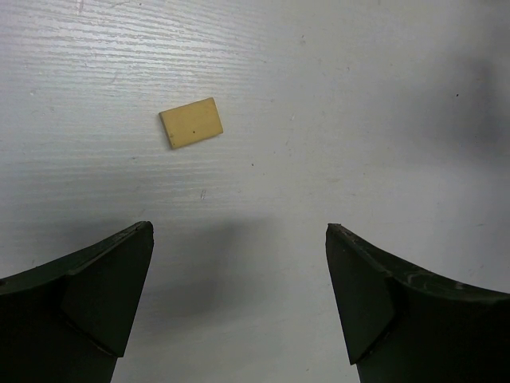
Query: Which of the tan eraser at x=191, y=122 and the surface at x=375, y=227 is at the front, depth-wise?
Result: tan eraser at x=191, y=122
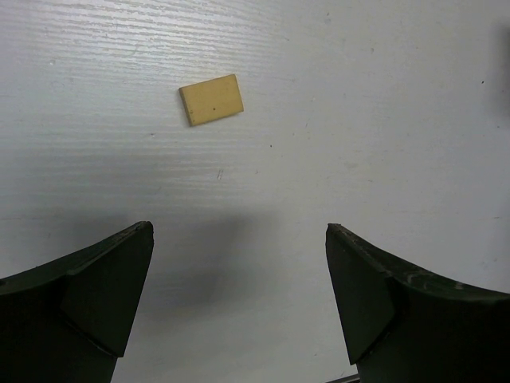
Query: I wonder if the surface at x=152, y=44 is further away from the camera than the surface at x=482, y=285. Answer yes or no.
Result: No
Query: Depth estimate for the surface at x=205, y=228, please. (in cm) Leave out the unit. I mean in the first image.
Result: 21.3
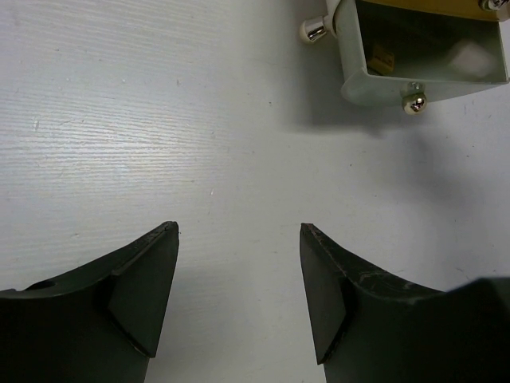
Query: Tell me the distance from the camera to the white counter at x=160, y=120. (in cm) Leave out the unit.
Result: 25.9
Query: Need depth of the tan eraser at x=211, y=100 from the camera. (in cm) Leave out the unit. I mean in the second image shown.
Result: 18.1
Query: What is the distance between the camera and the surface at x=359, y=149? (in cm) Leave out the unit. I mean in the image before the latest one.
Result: 23.7
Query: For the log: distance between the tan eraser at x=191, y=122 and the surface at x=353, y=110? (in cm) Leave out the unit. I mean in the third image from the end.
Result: 12.7
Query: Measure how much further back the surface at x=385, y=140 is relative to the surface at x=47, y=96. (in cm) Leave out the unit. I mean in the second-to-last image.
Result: 8.4
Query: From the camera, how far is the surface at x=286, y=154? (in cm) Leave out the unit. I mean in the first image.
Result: 22.3
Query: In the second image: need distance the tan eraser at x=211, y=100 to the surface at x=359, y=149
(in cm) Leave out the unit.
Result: 12.1
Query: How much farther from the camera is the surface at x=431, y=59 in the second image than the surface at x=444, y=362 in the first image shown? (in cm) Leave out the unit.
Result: 17.7
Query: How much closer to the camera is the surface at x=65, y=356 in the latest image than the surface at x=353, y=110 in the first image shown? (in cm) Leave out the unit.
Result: 17.2
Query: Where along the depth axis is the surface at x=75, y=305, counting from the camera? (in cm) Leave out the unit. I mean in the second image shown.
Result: 8.6
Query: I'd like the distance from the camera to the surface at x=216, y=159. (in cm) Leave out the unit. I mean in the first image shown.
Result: 20.4
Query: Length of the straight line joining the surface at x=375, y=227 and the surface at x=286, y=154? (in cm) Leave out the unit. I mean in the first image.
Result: 11.1
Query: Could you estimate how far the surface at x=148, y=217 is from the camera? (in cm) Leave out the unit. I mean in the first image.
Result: 19.7
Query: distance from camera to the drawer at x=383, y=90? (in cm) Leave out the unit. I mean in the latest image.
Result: 27.4
